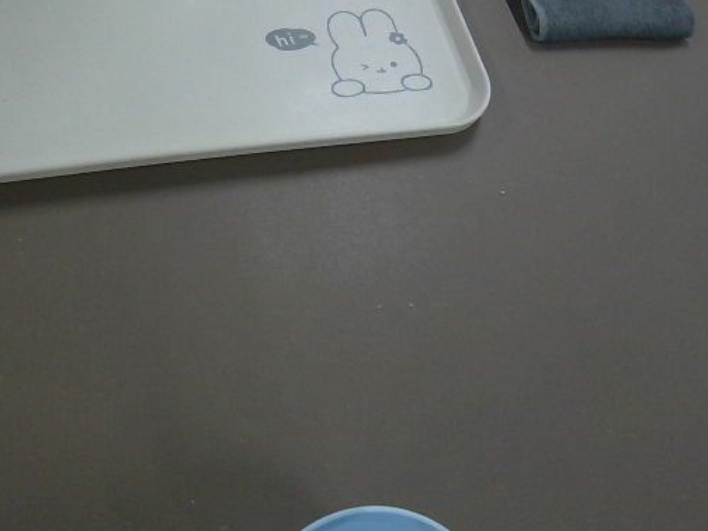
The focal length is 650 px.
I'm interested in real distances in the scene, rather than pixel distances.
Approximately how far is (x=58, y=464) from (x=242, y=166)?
16.0 centimetres

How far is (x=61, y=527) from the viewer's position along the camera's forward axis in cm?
24.8

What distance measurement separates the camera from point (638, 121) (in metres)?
0.397

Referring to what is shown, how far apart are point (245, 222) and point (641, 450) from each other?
21.7 centimetres

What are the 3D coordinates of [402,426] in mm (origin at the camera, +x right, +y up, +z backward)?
(21, -71, -288)

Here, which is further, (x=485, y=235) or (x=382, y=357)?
(x=485, y=235)

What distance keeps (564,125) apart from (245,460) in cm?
26.1

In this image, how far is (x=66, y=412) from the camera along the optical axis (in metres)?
0.267

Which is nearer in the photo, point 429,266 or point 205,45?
point 429,266

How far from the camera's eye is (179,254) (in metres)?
0.305

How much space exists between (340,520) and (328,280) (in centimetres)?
14.0

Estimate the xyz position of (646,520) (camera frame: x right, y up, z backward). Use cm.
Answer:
(13.2, -11.5, -28.8)

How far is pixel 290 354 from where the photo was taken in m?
0.294

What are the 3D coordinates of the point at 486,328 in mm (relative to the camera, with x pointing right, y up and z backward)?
(65, -31, -316)

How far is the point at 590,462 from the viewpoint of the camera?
296 mm

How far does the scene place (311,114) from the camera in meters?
0.352

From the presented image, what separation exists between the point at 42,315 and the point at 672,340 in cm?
30.2

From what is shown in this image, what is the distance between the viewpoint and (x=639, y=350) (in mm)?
326

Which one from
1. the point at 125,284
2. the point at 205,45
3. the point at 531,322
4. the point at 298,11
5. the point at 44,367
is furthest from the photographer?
the point at 298,11

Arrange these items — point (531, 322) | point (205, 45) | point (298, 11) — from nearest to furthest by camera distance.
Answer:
point (531, 322) → point (205, 45) → point (298, 11)

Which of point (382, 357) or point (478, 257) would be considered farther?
point (478, 257)

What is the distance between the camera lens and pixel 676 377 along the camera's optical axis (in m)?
0.323

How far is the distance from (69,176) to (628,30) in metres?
0.346
